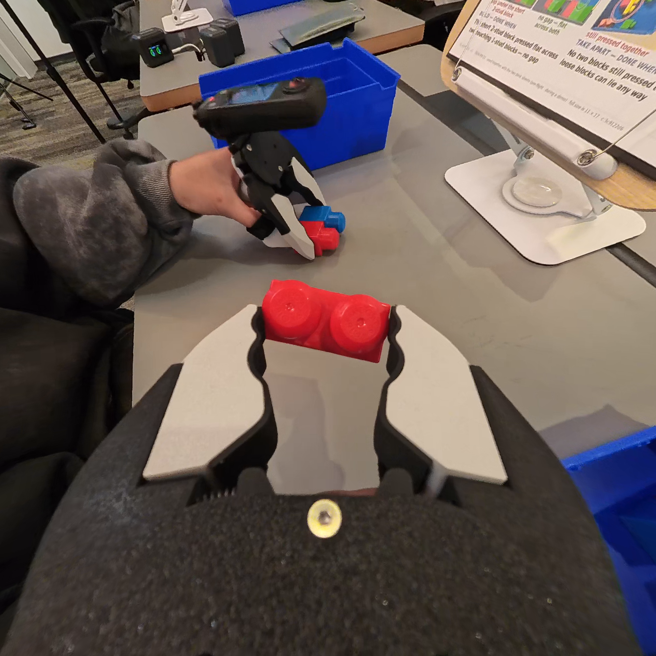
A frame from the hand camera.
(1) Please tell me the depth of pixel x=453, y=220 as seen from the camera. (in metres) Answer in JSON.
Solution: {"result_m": 0.387}
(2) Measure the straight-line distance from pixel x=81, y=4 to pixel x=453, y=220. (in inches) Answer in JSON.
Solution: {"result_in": 100.4}
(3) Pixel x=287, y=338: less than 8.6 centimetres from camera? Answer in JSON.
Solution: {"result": false}
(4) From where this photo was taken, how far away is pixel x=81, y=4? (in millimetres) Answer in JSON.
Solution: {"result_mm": 1540}
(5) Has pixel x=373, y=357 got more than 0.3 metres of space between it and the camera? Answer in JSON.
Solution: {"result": false}
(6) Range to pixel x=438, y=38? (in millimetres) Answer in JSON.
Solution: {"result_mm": 1004}
